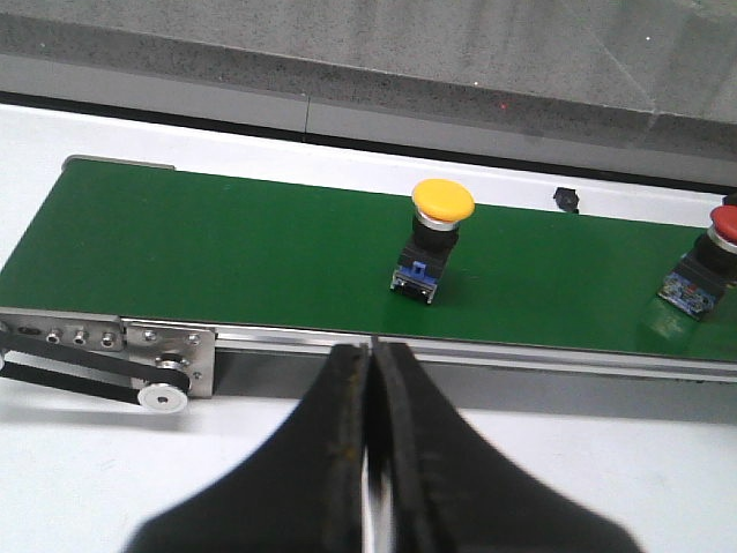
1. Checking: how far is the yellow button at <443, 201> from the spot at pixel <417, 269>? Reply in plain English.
It comes to 4.8 cm.
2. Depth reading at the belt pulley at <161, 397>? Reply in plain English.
It's roughly 33.5 cm from the lens.
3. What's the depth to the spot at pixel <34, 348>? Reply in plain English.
About 30.9 cm.
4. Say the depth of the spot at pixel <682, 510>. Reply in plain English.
Estimated at 37.8 cm.
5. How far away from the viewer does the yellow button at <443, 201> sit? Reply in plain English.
That's 33.1 cm.
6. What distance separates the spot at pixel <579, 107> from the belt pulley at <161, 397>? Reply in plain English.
I'd say 50.0 cm.
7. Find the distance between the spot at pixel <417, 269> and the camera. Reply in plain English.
Its depth is about 35.4 cm.
